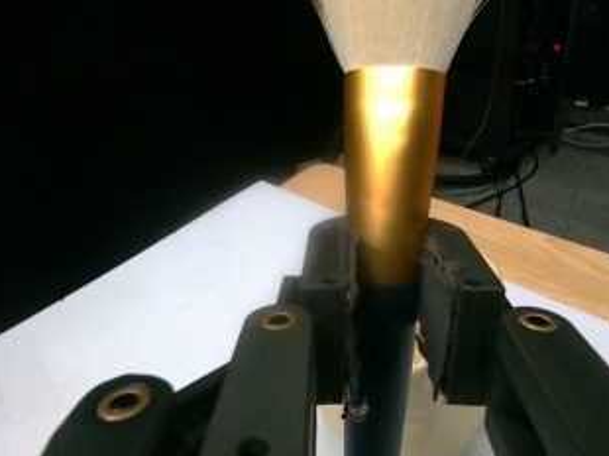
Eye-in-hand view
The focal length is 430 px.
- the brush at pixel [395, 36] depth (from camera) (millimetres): 78
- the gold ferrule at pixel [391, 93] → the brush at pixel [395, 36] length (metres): 0.010
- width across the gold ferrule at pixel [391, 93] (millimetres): 18
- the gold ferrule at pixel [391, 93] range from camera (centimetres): 8.1
